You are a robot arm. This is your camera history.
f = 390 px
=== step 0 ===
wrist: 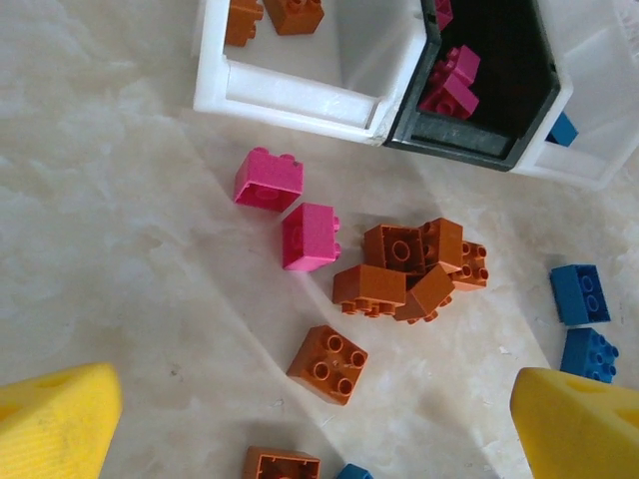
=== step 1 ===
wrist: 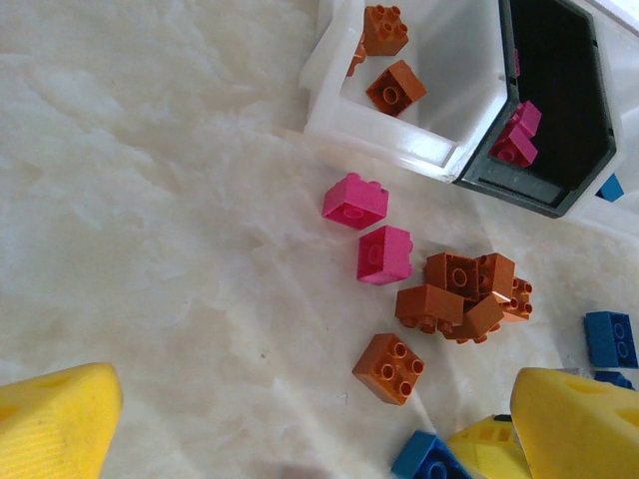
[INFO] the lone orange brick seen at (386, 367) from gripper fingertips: 0.155 m
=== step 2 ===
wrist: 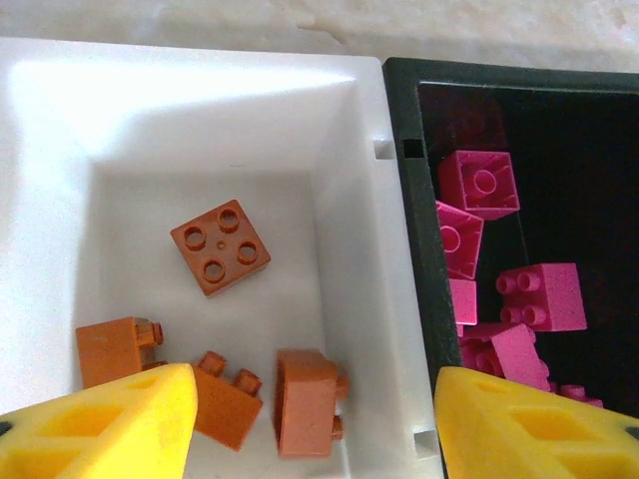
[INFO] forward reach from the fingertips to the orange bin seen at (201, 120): 0.081 m
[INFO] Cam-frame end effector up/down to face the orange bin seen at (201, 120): up
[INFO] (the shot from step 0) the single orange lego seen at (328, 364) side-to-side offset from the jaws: 0.007 m right
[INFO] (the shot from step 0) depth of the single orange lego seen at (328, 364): 0.209 m
